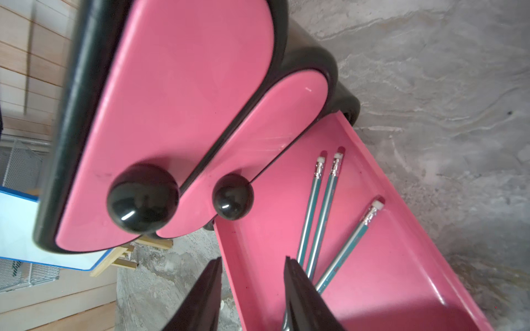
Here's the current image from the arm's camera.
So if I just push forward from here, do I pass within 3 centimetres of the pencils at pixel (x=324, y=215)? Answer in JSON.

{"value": false}

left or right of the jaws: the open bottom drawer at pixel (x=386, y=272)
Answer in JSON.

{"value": "right"}

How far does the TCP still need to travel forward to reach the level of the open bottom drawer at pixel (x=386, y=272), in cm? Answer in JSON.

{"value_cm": 2.9}

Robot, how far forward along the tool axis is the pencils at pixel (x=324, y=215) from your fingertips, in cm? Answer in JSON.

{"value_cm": 7.1}

